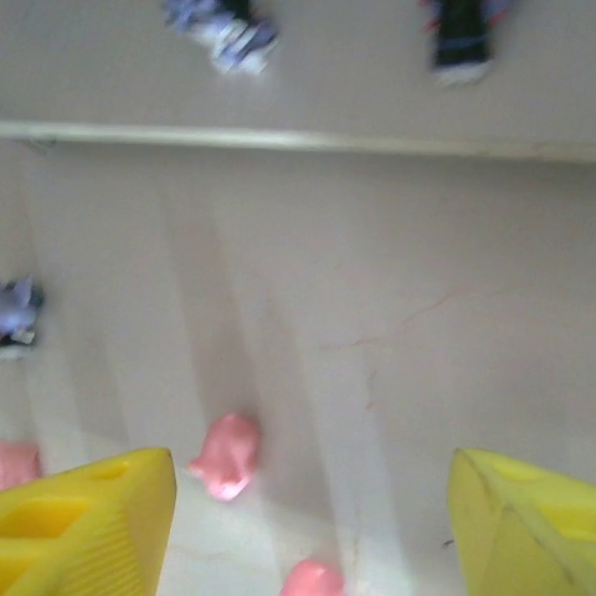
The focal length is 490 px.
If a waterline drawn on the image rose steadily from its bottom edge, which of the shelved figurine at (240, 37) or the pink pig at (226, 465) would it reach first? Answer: the pink pig
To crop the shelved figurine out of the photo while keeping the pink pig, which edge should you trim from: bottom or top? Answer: top
